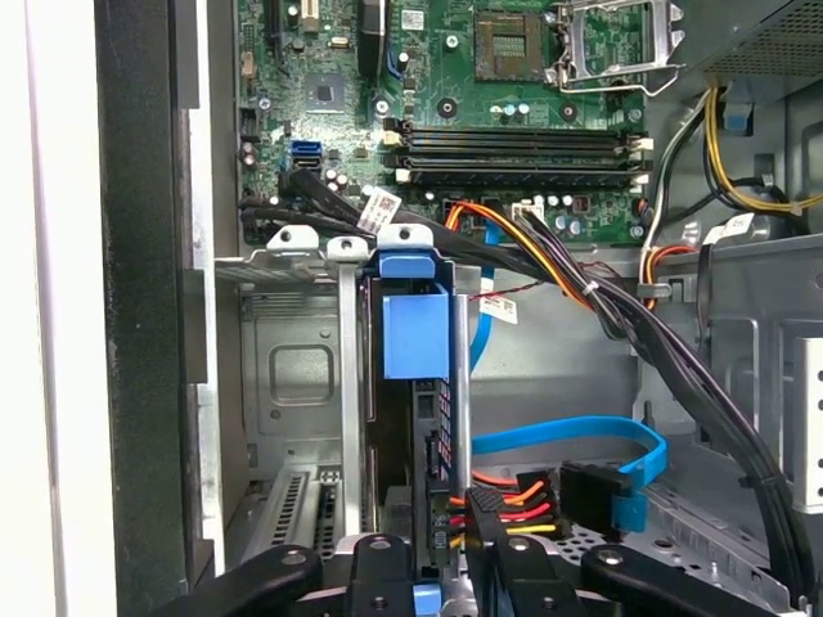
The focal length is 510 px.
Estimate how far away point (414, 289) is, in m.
0.163
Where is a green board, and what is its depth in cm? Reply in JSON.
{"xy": [315, 58], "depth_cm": 29.2}
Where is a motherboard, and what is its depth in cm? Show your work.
Location: (427, 102)
Opposite edges: (238, 122), (643, 122)
Apparent size = 643 - 238 = 405 px
Real size ≈ 24.4 cm
Depth = focal length * real size / apparent size = 510 * 24.4 / 405 = 30.7 cm
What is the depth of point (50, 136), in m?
0.133
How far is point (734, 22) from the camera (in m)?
0.253
